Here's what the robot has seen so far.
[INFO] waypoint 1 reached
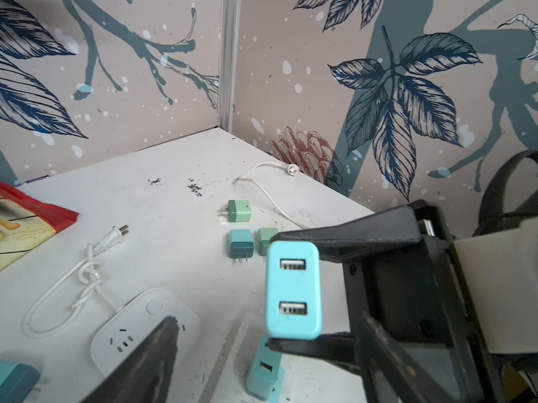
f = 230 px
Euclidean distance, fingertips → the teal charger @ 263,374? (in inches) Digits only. 6.5
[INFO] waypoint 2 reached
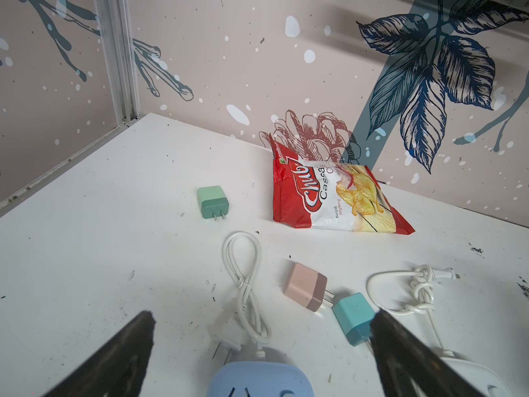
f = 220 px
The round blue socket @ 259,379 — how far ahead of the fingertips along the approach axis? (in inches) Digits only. 1.9
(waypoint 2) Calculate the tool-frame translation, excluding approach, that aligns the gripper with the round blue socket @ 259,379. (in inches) right by 0.0 and down by 5.6
